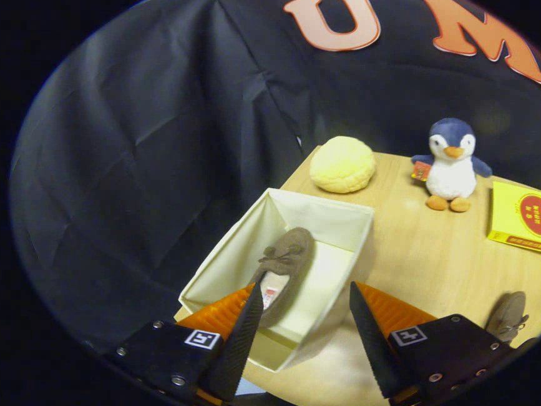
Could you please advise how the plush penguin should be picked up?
Please grip it gently around the middle of its body, as it is soft and can be squeezed out of shape.

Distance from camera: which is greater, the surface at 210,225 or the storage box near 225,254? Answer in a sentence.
It would be the surface at 210,225.

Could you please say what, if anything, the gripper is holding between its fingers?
The gripper's fingers are open and do not appear to be holding anything.

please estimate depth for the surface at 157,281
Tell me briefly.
Roughly 63.8 cm from the viewpoint.

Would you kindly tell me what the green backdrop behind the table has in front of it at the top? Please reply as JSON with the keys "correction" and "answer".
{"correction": "The backdrop is black or very dark, not green.", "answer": "Large orange letters with a pale outline"}

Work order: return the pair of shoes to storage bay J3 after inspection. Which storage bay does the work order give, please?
Bay J3

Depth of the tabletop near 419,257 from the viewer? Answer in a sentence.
Its depth is about 30.4 cm.

